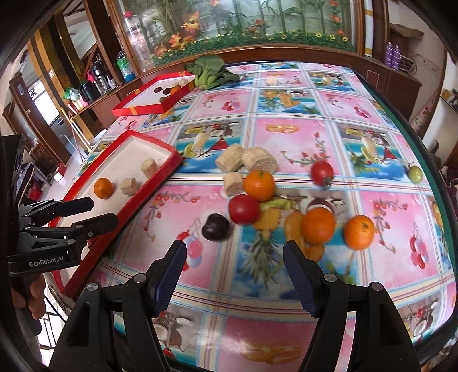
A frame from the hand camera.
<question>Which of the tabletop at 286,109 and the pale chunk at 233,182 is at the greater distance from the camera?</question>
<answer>That would be the tabletop.</answer>
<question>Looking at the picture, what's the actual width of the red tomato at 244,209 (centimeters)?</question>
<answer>Somewhere near 3.1 cm.</answer>
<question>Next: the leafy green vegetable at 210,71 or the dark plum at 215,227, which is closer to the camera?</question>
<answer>Going with the dark plum.</answer>
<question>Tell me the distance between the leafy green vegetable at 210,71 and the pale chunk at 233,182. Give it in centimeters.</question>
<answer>Roughly 37.0 cm.</answer>
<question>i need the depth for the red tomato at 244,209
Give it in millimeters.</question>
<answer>Depth: 170 mm.</answer>
